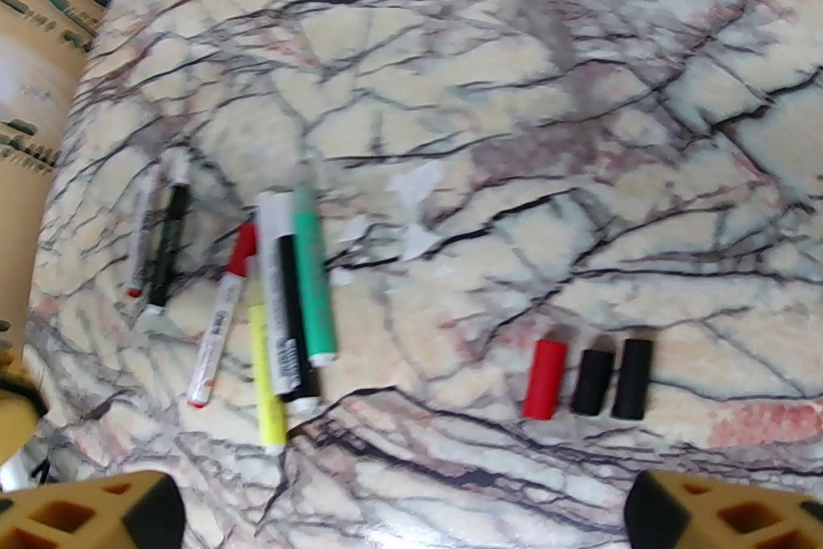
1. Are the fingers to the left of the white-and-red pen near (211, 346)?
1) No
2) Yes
1
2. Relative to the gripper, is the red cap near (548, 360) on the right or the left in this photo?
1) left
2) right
2
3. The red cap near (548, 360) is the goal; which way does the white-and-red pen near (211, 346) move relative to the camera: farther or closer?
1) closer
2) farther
1
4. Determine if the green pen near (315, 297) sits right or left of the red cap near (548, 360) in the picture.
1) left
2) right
1
